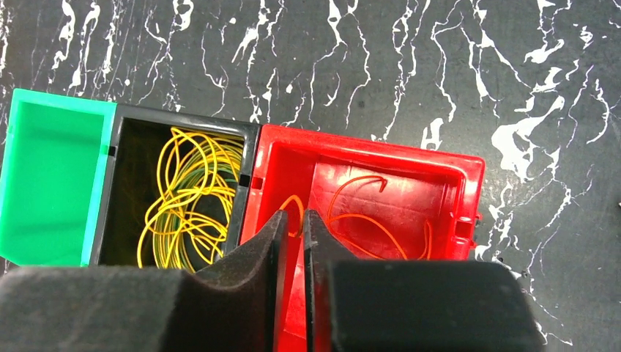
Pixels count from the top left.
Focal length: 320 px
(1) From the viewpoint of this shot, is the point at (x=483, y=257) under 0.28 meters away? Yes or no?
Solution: Yes.
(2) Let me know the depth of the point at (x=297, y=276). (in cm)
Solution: 25.4
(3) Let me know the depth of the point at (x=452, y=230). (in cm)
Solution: 15.2
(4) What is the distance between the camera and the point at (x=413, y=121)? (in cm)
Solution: 23.4
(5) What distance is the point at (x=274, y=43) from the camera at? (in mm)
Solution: 275
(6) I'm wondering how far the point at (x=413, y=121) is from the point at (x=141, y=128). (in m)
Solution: 0.202
